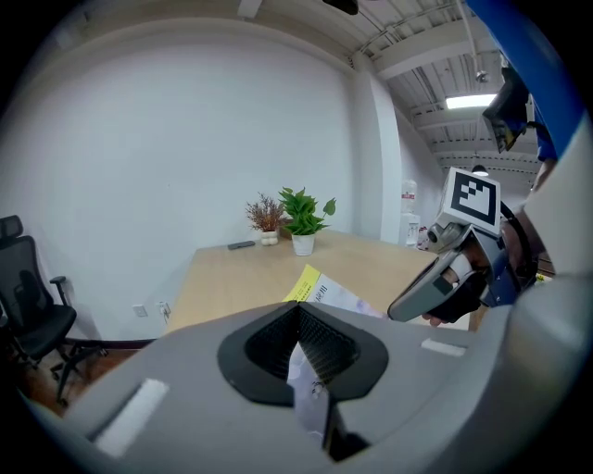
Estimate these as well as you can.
In this picture, how far from the camera is the spot at 235,156 (inches)? Format: JSON
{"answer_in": 30.6}
Please identify which of the spot at 205,210 and the spot at 422,247 is nearest the camera. Format: JSON
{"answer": "spot at 205,210"}
Depth to the spot at 194,226, please. In inches, please. Format: JSON
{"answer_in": 28.6}
the depth at the spot at 369,192 (inches)? Format: JSON
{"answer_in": 52.3}
Can you tell how far the spot at 309,205 is from the camera (inches)? Format: JSON
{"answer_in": 21.5}
the depth at the spot at 232,118 (inches)? Format: JSON
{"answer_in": 27.7}
Roughly how far is the spot at 422,247 from the spot at 205,210 in the actual scene (inches)? Format: JSON
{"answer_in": 143.3}
Give the 3D distance separating the spot at 309,205 and the spot at 232,118. In inches, please. Format: JSON
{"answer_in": 32.0}
